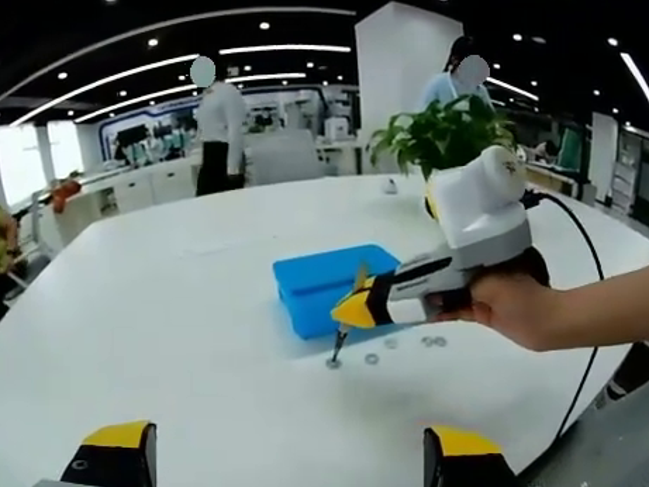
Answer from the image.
### Does the camera see the potted plant at [445, 135] at a greater distance than the blue container at [332, 282]? (yes/no)
Yes.

### checking depth order, point [72, 200] or point [404, 424] nearer the camera? Answer in a sentence.
Point [404, 424] is in front.

### Along the viewing direction, how far away is point [45, 197]? Answer in a sentence.
It's 193.4cm away.

### Using depth, how far is point [100, 73] from the potted plant at [445, 135]? Tell me briefly.
Around 478.1cm, point to point.

### Give me the direct distance from the blue container at [332, 282] to point [114, 92]. Tell me briefly.
Looks like 580.6cm.

### does point [100, 73] sit closer to the lens than point [362, 318] does
(yes/no)
No.

### I'd like the distance from the camera to point [258, 342]. Tell me briefly.
33.8cm from the camera.

### Estimate the distance from the camera to point [114, 92]. Tell me briefly.
Roughly 387.6cm from the viewpoint.

